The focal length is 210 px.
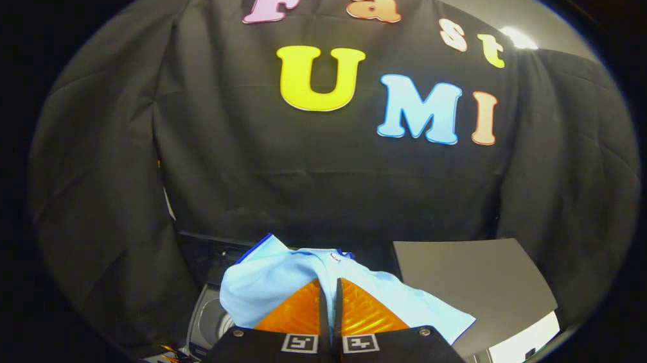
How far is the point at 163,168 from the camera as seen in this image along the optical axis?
0.615 metres

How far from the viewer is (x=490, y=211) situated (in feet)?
2.934

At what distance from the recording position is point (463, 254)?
350 mm

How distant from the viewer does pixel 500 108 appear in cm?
71.0

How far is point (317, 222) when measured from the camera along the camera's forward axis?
934mm

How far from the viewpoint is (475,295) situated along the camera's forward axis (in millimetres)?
241

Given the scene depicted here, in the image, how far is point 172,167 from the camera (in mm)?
633

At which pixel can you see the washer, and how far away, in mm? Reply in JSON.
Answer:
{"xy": [213, 320], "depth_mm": 377}

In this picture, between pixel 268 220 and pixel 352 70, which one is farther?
pixel 268 220

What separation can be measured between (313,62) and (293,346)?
0.854 meters

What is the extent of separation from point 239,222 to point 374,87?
0.845 m

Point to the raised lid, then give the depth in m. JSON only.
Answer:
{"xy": [472, 277], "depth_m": 0.286}

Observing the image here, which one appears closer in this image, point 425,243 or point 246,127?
point 425,243

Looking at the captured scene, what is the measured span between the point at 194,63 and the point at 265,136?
17.77 inches

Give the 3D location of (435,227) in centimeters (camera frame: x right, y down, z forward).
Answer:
(58.2, 27.5, 96.4)

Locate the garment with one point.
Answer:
[280, 273]

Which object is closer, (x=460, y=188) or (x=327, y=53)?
(x=327, y=53)

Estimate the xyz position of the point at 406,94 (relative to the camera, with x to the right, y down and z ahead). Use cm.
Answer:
(32.5, -40.8, 73.3)

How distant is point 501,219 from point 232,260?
1207 millimetres

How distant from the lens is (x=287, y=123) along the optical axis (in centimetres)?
76.5
